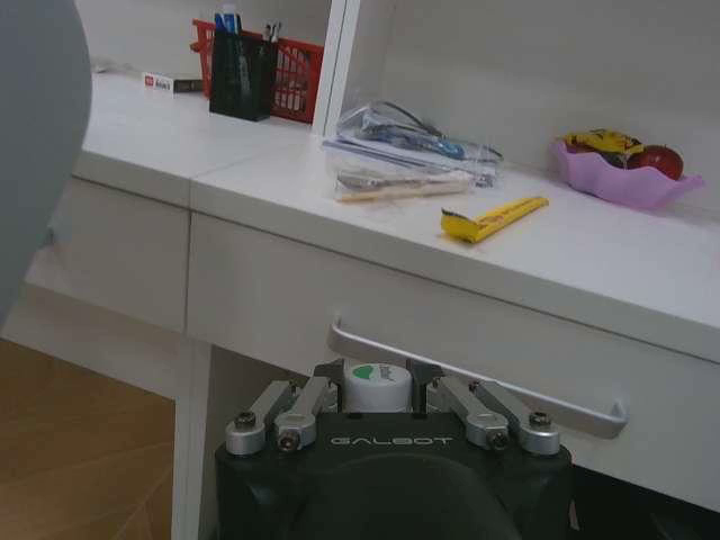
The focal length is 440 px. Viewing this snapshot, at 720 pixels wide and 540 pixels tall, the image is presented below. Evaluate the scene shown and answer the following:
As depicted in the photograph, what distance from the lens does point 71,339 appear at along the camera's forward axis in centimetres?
116.3

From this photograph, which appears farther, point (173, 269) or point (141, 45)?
point (141, 45)

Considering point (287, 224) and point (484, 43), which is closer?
point (287, 224)

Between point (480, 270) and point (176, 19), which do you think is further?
point (176, 19)

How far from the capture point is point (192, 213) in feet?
1.108

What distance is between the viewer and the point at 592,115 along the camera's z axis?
27.99 inches

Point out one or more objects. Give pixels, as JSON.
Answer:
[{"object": "drawer handle", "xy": [473, 378]}]

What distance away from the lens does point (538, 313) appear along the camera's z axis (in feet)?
0.980

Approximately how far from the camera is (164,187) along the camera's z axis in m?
0.335

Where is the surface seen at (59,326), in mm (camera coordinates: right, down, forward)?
(-779, 141, 1154)

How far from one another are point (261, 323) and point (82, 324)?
1004 mm

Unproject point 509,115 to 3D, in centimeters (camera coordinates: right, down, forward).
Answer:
(26.3, -26.9, 74.6)

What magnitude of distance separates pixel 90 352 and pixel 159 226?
101.2cm

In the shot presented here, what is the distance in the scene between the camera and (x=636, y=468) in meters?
0.318

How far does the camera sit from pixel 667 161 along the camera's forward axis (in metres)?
0.608

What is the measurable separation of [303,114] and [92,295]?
0.468 metres

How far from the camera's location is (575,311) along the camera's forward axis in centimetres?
28.9

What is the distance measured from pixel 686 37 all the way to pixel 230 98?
0.677 m
